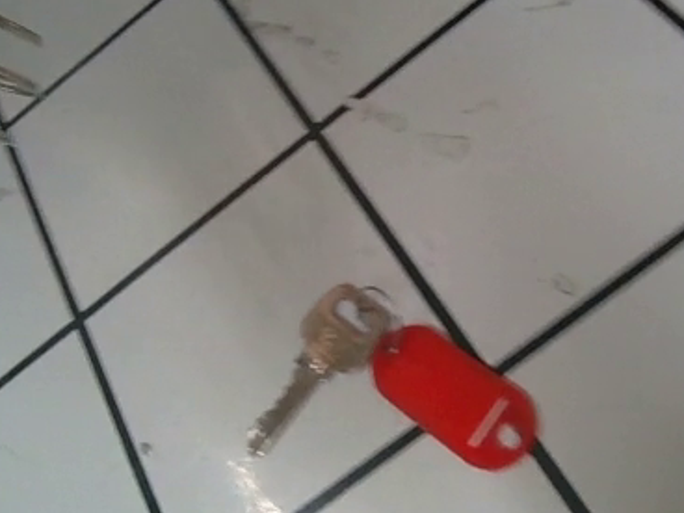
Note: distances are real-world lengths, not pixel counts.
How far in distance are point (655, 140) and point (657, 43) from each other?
3.0 cm

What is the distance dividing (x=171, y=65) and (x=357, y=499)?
0.171 metres

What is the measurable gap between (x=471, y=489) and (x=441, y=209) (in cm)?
7.7

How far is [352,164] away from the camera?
0.741ft

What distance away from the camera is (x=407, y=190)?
21.4cm

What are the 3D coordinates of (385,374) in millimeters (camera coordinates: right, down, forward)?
(12, 32, 195)

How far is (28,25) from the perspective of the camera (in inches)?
12.68

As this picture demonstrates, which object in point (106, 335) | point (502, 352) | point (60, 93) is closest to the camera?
point (502, 352)

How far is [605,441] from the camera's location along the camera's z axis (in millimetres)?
165

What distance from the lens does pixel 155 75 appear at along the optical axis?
278mm

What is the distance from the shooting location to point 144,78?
280 millimetres

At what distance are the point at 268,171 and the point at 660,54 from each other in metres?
0.122

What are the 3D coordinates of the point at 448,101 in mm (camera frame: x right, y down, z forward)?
(32, -46, 219)

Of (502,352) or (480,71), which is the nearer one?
(502,352)

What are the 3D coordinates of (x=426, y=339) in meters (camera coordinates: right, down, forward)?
(0.023, 0.022, 0.193)

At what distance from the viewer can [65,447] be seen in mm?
234

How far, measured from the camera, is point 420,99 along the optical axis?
224 millimetres

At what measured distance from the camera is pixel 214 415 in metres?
0.214

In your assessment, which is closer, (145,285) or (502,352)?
(502,352)

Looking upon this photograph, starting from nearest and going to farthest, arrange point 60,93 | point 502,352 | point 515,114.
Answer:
point 502,352 < point 515,114 < point 60,93

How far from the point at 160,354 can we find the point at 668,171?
0.156 m

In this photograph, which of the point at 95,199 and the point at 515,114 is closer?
the point at 515,114

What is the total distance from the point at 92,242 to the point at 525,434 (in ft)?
0.535
